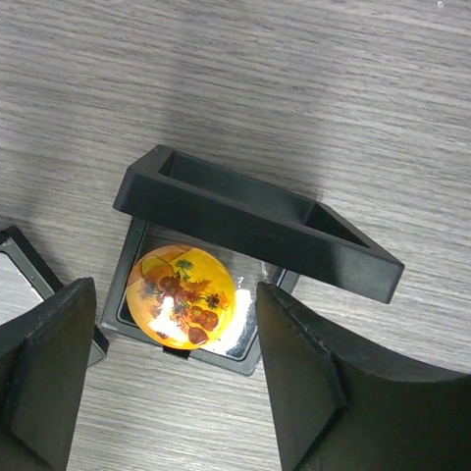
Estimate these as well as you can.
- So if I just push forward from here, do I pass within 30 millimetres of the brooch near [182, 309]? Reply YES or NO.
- YES
